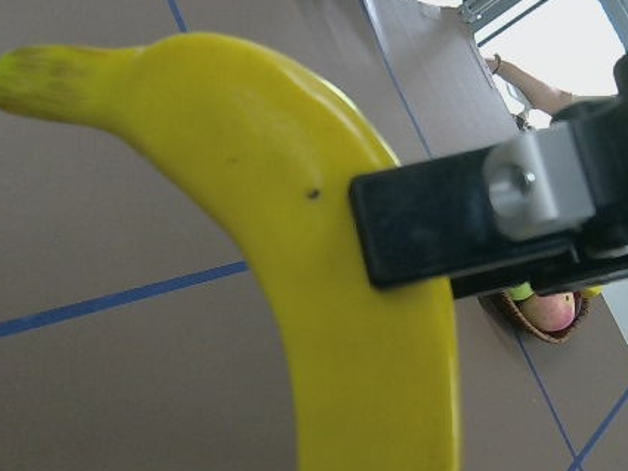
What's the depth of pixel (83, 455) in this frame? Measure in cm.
48.5 centimetres.
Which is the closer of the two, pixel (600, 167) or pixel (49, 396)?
Pixel (600, 167).
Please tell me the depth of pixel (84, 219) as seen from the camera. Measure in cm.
56.3 centimetres.
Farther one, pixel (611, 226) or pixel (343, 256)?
Pixel (343, 256).
